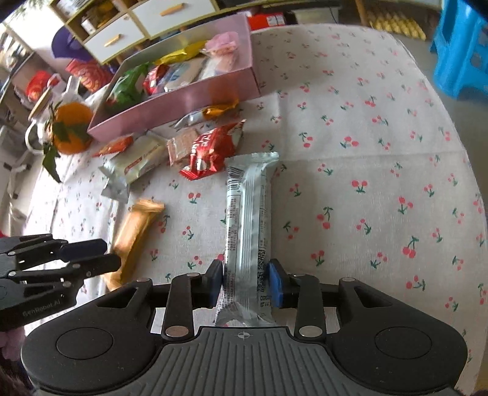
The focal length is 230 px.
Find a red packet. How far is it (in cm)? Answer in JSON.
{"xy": [217, 145], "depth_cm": 19.4}
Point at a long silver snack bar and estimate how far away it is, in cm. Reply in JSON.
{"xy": [244, 301], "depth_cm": 12.0}
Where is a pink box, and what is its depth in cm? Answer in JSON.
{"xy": [161, 109], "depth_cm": 24.9}
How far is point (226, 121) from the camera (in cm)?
24.3
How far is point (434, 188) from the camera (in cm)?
14.7
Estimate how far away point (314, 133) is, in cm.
20.4
